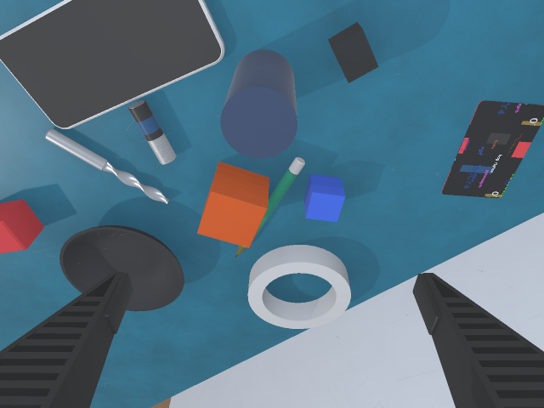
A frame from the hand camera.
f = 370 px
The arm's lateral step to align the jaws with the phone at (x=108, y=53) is 11.3 cm to the left.
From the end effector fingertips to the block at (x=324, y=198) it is 18.9 cm.
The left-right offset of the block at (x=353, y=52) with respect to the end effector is 5.1 cm to the right.
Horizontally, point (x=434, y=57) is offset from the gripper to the right.
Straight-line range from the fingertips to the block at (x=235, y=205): 17.0 cm.
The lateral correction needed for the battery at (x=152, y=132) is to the left.
